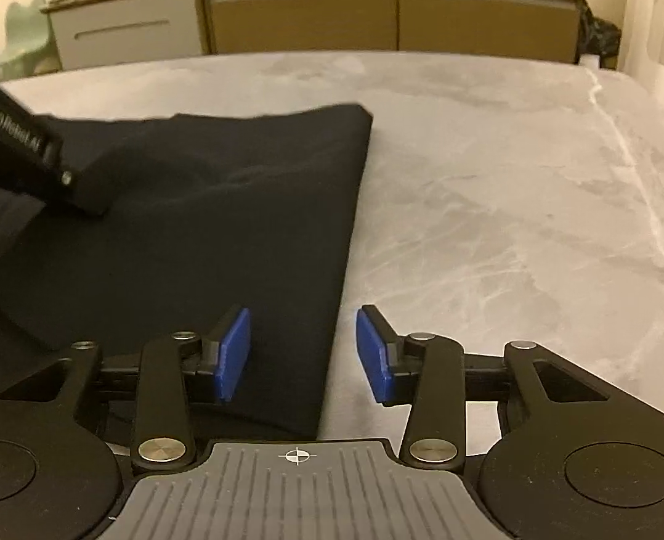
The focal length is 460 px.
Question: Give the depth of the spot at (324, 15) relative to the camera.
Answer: 1.184 meters.

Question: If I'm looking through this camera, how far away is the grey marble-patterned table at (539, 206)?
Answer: 0.254 meters.

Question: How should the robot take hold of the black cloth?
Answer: Pinch it gently by an edge

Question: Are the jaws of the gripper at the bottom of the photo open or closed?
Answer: Open

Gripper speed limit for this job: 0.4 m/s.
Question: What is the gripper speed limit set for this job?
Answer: 0.4 m/s

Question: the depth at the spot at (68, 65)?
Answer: 1.376 meters.

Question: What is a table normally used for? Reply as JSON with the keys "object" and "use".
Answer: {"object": "table", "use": "holding things on a flat surface"}

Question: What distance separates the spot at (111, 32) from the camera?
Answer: 1.286 meters.

